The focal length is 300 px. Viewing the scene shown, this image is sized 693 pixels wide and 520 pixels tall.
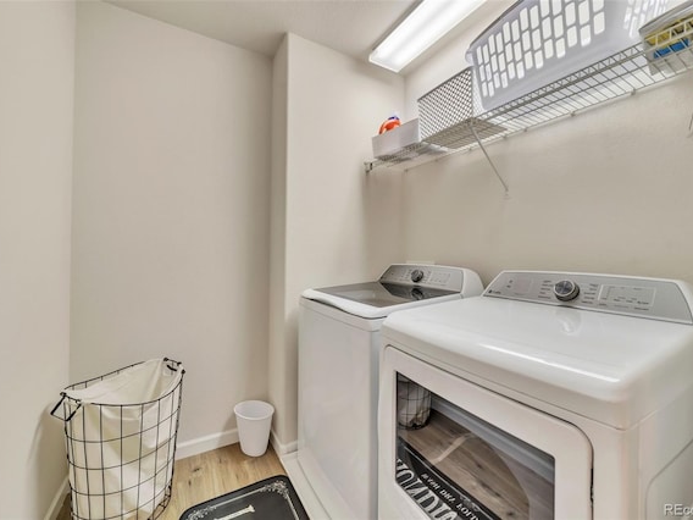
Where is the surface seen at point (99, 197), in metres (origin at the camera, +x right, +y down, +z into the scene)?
(-1.27, -0.33, 1.60)

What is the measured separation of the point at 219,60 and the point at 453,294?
1946mm

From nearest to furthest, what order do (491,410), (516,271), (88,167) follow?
1. (491,410)
2. (516,271)
3. (88,167)

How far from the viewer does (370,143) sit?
208 cm

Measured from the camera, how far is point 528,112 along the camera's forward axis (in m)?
1.27

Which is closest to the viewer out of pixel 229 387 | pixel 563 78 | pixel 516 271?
pixel 563 78

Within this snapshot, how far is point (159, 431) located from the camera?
1368mm

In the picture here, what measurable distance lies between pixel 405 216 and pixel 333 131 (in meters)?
0.76

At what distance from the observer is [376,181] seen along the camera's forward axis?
6.86ft

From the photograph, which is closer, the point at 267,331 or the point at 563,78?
the point at 563,78

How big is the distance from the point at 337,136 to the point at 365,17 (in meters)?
0.62

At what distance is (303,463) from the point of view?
1.63m

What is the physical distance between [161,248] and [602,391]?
1945mm

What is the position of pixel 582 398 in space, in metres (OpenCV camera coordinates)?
(0.41, 0.24, 0.51)

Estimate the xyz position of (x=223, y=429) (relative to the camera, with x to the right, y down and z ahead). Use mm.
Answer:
(-754, 1046, 1897)

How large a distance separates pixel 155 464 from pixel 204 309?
2.55ft

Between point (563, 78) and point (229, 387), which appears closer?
point (563, 78)

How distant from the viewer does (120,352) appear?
1.65 metres

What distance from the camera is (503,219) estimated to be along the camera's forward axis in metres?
1.51

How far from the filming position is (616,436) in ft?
1.57

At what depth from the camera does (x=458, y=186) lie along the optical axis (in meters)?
1.76

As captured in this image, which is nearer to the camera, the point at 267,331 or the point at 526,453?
the point at 526,453

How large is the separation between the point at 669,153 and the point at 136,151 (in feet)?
7.67
